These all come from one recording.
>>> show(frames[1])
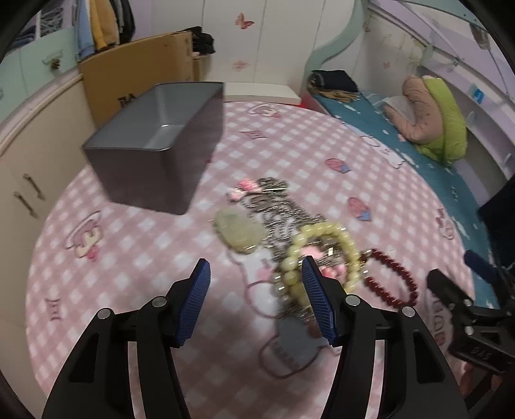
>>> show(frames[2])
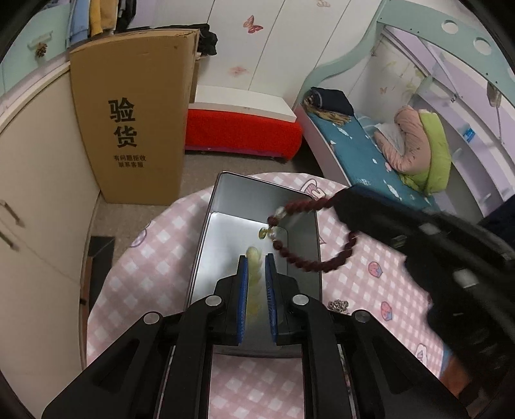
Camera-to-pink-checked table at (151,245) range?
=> The pink-checked table at (151,245) appears at a camera distance of 18.3 cm.
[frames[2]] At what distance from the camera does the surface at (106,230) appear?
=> From the lens, the surface at (106,230) is about 81.4 cm away.
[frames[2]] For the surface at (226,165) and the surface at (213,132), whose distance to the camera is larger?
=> Comparing the surface at (226,165) with the surface at (213,132), the object at greater depth is the surface at (226,165).
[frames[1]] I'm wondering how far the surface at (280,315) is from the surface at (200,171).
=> The vector from the surface at (200,171) to the surface at (280,315) has a length of 14.1 cm.
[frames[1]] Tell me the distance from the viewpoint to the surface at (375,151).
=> The camera is separated from the surface at (375,151) by 26.2 cm.
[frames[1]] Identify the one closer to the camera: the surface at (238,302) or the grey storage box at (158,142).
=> Depth-wise, of the surface at (238,302) and the grey storage box at (158,142), the nearer is the surface at (238,302).
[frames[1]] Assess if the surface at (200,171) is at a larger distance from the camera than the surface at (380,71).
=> nope
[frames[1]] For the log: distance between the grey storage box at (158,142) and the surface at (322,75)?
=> As the crow flies, the grey storage box at (158,142) to the surface at (322,75) is 132.5 cm.
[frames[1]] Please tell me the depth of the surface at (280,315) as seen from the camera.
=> Along the camera's viewing axis, the surface at (280,315) is 12.4 cm out.
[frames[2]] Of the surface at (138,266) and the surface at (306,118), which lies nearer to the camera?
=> In the comparison between the surface at (138,266) and the surface at (306,118), the closer to the camera is the surface at (138,266).
